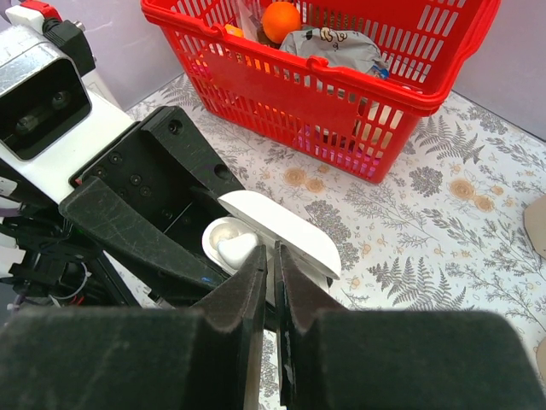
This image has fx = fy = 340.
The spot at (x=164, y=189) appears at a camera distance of 19 cm.
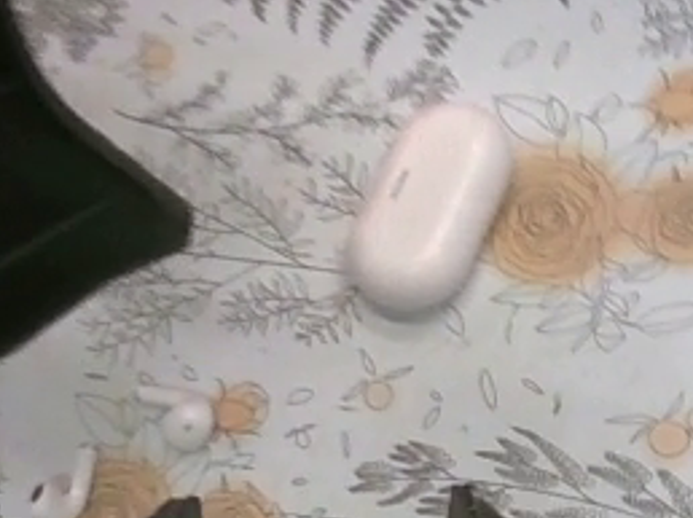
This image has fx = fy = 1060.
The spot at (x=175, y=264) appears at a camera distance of 36 cm.
